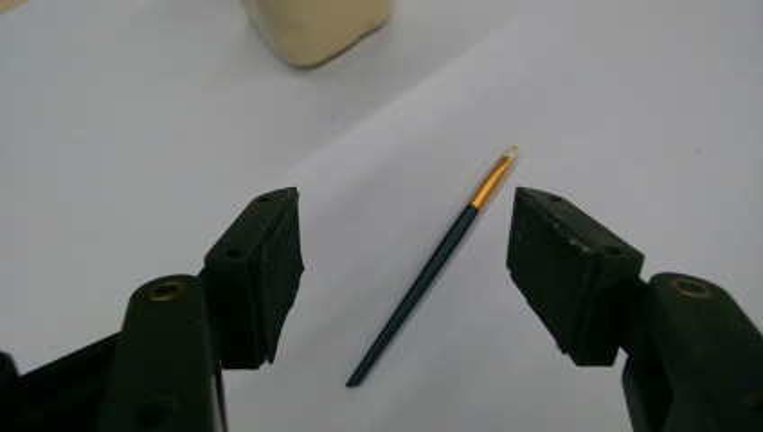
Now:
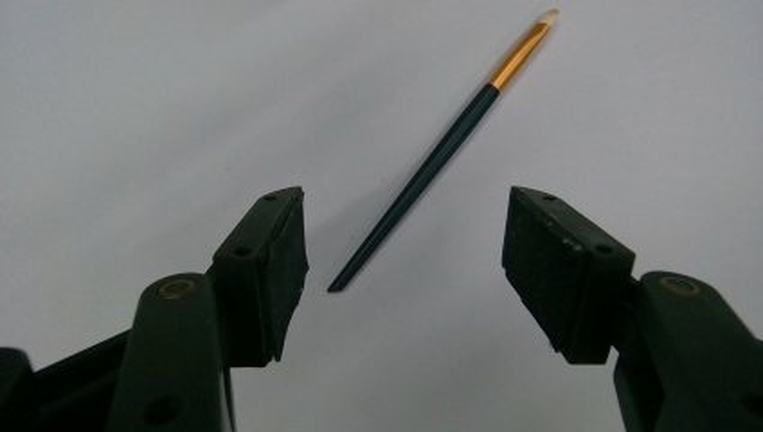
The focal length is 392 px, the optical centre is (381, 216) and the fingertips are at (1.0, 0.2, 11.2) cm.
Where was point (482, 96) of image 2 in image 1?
[465, 214]
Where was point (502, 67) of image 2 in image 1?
[479, 191]
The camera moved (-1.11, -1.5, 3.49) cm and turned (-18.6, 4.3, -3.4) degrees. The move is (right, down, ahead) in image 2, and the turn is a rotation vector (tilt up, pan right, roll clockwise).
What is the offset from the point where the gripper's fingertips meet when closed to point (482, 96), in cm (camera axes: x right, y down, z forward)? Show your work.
Match in image 1: (465, 214)
Lens distortion: small
Corrected for the turn = (465, 214) rotated by (18.6, -4.3, 3.4) degrees = (442, 87)
Shift in x = 442 - 482 = -40 px
Pixels from centre = 442 - 381 = 61 px
Depth = (focal length · move right - pixels from centre · move ahead) / shift = (392 · (-1.11) - 61 · 3.49) / (-40) = (-435.12 - 212.89) / (-40) = -648.01 / (-40) = 16.2 cm
Right of the camera = (x - centre x) · depth / focal length = (482 - 381) · 16.2 / 392 = 4.2 cm
Down from the camera = (y - centre y) · depth / focal length = (96 - 216) · 16.2 / 392 = -5.0 cm
Offset = (right, down, depth) - fingertips = (4.2, -5.0, 16.2) - (1.0, 0.2, 11.2) = (3.2, -5.2, 5.0) cm
If I closed now, would that point be between the fingertips? no
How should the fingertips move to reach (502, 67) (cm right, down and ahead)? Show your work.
Match in image 1: (479, 191)
Lens distortion: small
Corrected for the turn = (479, 191) rotated by (18.6, -4.3, 3.4) degrees = (459, 63)
Shift in x = 459 - 502 = -43 px
Pixels from centre = 459 - 381 = 78 px
Depth = (focal length · move right - pixels from centre · move ahead) / shift = (392 · (-1.11) - 78 · 3.49) / (-43) = (-435.12 - 272.22) / (-43) = -707.34 / (-43) = 16.4 cm
Right of the camera = (x - centre x) · depth / focal length = (502 - 381) · 16.4 / 392 = 5.1 cm
Down from the camera = (y - centre y) · depth / focal length = (67 - 216) · 16.4 / 392 = -6.2 cm
Offset = (right, down, depth) - fingertips = (5.1, -6.2, 16.4) - (1.0, 0.2, 11.2) = (4.1, -6.4, 5.2) cm
If I closed now, would that point be between the fingertips? no
